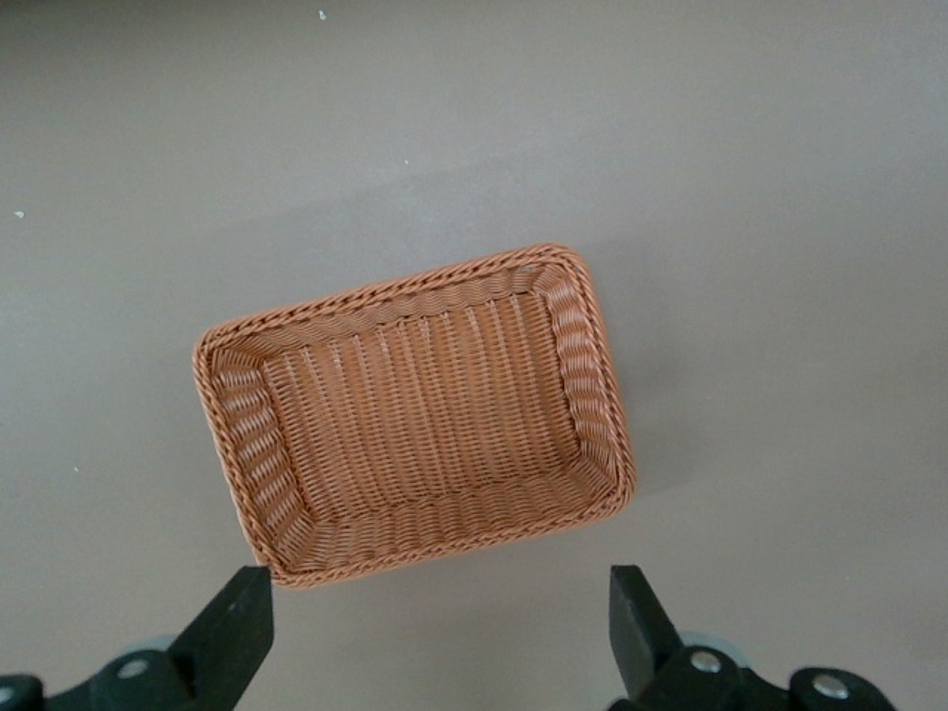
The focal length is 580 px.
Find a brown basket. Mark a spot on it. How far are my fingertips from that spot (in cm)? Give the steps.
Where the fingertips would meet: pixel (442, 579), depth ≈ 16.4 cm
Brown basket: pixel (433, 414), depth ≈ 54.6 cm
Forward = object depth − fingertip depth = 54.6 − 16.4 = 38.2 cm
Right of the fingertips ≈ -3.3 cm
Down from the fingertips ≈ -1.3 cm
Distance = √(forward² + right² + down²) = √(38.2² + (-3.3)² + (-1.3)²) = 38.4 cm
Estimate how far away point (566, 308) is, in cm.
50.9
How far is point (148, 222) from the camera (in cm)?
52.4
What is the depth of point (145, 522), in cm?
56.4
